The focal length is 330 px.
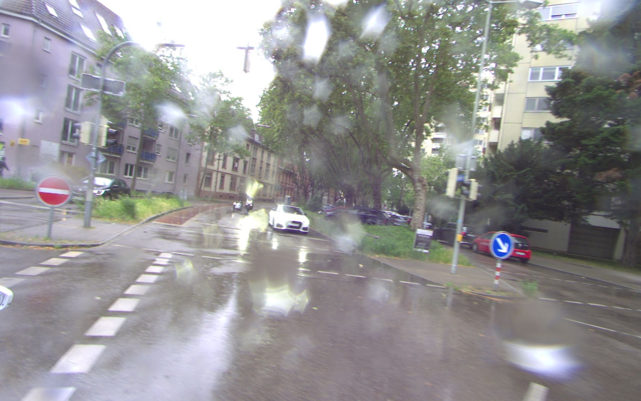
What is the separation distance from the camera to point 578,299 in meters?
9.12

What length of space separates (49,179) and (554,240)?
35323 mm

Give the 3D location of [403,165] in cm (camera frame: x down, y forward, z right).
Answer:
(-237, 1840, 454)

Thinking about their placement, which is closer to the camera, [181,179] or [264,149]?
[181,179]

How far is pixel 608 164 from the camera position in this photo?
60.0 ft

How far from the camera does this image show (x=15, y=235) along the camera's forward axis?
659 centimetres

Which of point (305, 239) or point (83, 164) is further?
point (305, 239)

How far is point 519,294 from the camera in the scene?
7.99 metres

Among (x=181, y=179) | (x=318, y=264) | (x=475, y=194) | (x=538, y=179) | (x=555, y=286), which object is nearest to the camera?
(x=318, y=264)

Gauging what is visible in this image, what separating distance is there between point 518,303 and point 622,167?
2038cm

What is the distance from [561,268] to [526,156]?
37.7 ft

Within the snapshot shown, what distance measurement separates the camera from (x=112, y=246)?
746 centimetres

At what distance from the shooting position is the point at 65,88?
1099 inches

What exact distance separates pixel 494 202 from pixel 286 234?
21823 mm

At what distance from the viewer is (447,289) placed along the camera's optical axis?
8.29m

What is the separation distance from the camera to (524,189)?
24606 mm

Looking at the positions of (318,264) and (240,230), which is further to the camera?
(240,230)

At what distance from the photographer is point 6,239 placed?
6.45m

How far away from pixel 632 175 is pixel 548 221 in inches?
562

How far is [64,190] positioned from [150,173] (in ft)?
116

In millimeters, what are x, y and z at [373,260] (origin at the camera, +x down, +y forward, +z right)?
(1864, 12486, 1967)

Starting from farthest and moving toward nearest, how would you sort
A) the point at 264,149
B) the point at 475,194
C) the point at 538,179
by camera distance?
the point at 264,149 > the point at 538,179 > the point at 475,194

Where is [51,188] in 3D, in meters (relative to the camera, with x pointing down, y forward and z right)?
(-0.43, 6.94, -5.68)
